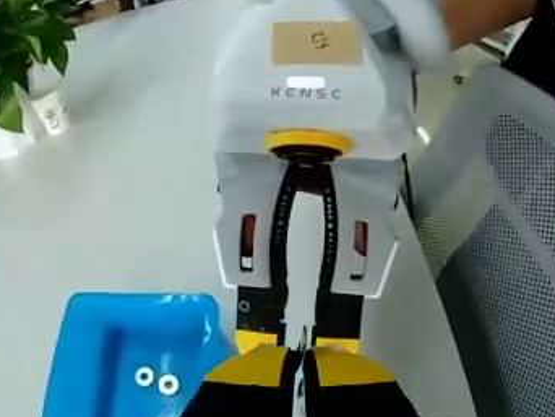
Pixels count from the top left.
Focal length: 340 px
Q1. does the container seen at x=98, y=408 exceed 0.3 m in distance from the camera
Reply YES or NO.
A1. NO

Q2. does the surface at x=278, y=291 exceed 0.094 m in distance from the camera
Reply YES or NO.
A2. YES

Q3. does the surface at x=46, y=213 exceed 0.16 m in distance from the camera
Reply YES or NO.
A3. YES

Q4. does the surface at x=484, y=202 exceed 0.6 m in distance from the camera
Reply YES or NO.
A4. NO

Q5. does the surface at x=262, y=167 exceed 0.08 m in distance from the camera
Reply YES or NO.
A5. YES

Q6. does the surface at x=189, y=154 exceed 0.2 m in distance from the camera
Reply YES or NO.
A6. YES

